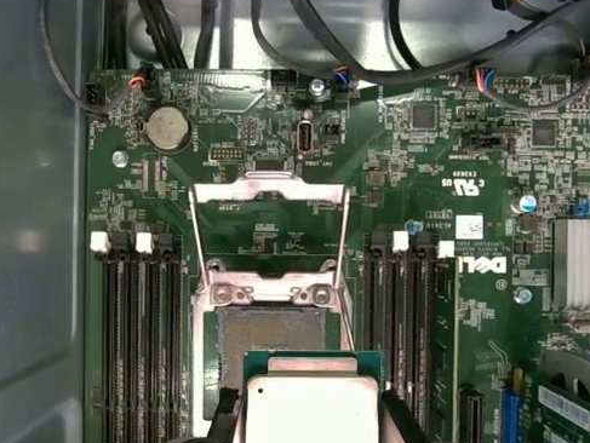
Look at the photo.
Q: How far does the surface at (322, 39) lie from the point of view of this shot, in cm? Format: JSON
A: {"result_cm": 19.0}
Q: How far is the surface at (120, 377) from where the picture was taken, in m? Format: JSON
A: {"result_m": 0.227}
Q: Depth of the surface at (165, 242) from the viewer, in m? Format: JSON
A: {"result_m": 0.212}
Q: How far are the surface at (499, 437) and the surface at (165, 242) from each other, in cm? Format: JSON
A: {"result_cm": 18.5}
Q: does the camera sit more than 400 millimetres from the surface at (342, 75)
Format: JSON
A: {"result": false}
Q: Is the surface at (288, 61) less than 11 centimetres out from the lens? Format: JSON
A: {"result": false}
